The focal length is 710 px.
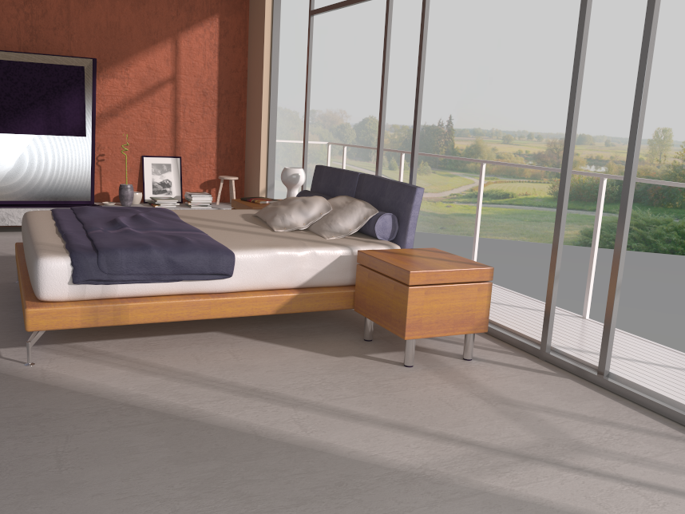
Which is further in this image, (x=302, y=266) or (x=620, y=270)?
(x=302, y=266)

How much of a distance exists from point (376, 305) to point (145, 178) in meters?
5.01

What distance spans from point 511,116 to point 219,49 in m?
17.0

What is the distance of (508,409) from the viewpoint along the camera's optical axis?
3456mm

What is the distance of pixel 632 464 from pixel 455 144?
2212cm

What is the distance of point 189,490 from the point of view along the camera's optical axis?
99.9 inches

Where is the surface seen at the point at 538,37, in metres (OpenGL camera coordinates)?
(6.37, 7.15, -23.16)

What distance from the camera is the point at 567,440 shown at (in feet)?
10.3

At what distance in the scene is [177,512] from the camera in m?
2.39

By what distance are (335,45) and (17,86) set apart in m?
18.7

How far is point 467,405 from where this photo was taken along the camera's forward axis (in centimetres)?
348

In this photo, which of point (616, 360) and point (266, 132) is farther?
point (266, 132)

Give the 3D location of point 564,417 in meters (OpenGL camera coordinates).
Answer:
(1.07, -0.77, -3.40)

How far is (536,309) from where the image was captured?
5.15 m

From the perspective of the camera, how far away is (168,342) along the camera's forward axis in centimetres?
418

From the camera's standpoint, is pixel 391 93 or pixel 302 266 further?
pixel 391 93

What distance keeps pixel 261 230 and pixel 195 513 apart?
272 centimetres

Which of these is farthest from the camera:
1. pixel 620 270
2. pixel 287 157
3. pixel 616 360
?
pixel 287 157

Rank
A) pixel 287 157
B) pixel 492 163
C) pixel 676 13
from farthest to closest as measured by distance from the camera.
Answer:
pixel 287 157 → pixel 676 13 → pixel 492 163

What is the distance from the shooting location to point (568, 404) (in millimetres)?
3562

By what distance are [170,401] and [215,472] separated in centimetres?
72

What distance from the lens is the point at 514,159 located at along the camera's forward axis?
24.0 meters

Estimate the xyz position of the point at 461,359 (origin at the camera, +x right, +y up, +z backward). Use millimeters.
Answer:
(698, -605, -4165)
